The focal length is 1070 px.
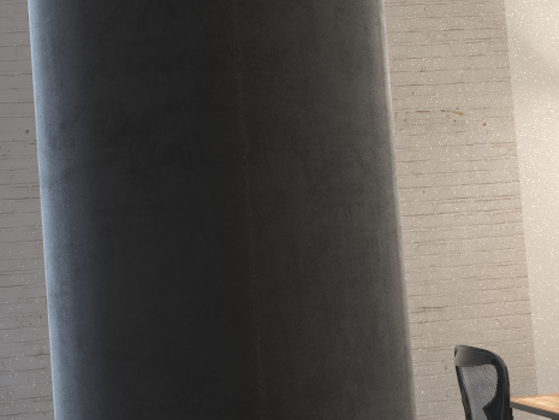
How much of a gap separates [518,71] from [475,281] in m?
1.25

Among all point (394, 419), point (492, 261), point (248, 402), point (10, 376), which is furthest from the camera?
point (492, 261)

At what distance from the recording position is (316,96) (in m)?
1.38

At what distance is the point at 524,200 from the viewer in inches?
244

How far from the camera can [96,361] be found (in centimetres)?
138

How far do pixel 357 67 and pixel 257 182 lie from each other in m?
0.23

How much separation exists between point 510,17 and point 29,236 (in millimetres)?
3029

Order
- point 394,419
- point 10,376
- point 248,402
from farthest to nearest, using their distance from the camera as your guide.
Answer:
point 10,376, point 394,419, point 248,402

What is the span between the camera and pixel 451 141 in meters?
6.15

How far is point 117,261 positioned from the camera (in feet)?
4.47

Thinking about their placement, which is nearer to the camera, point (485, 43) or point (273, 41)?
point (273, 41)

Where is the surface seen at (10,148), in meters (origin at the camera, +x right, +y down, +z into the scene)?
(-1.44, -0.33, 5.71)

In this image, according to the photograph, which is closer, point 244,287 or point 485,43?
point 244,287

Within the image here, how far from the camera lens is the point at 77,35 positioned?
4.60 feet

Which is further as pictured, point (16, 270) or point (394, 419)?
point (16, 270)

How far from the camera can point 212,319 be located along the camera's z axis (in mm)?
1323

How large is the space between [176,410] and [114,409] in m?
0.09

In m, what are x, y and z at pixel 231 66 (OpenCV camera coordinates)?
(-0.06, -0.18, 1.35)

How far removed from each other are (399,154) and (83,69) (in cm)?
479

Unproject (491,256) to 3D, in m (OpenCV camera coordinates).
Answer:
(1.22, 0.27, 6.14)

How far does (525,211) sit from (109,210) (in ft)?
16.7

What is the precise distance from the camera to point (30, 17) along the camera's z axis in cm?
153

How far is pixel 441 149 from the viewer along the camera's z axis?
20.1 feet
